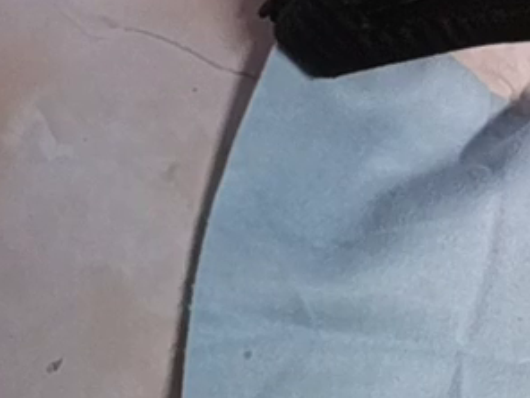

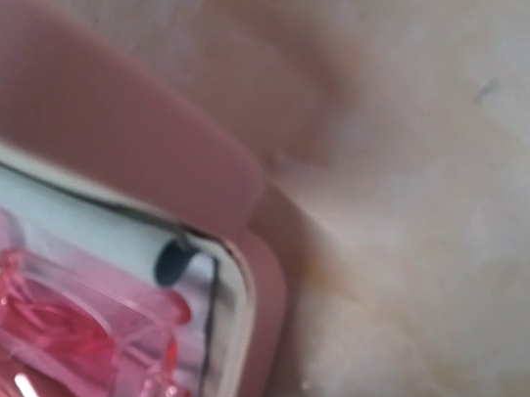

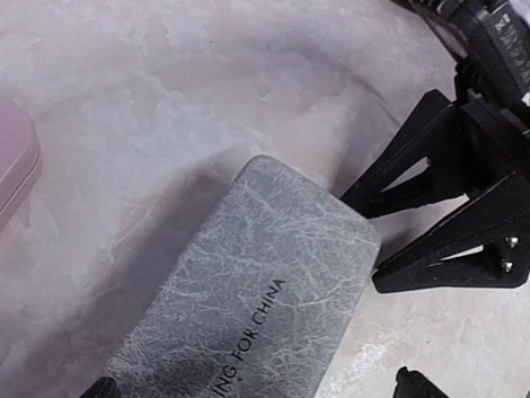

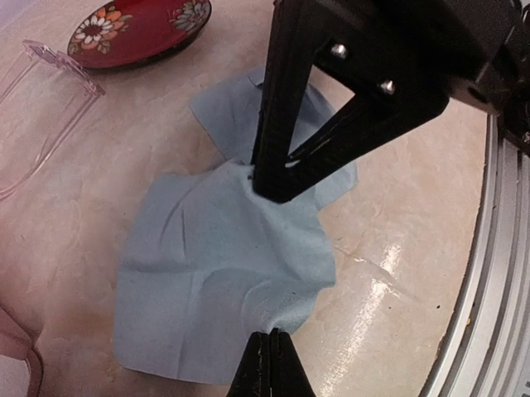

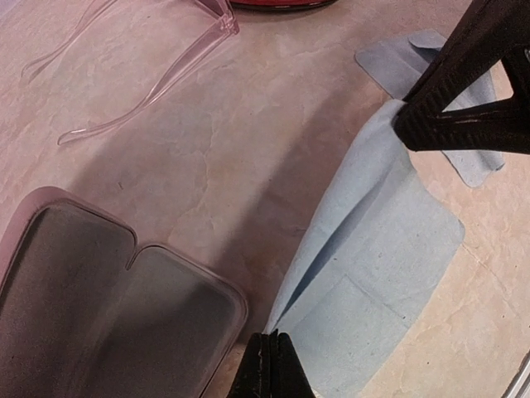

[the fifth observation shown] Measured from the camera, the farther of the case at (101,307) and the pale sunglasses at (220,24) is the pale sunglasses.
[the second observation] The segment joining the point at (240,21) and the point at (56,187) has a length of 2 inches.
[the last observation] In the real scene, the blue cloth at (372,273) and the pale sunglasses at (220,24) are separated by 8 inches, point to point.
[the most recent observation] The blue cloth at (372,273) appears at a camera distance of 6 inches.
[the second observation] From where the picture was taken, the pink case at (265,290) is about 4 inches away.
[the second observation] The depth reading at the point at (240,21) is 4 inches.
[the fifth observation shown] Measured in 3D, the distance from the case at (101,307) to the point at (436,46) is 12 inches.
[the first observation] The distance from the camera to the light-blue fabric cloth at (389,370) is 5 inches.
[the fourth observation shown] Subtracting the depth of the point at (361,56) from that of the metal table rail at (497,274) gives 4 inches.
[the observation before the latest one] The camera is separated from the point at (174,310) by 6 inches.
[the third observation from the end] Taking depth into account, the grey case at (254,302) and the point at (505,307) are 8 inches apart.
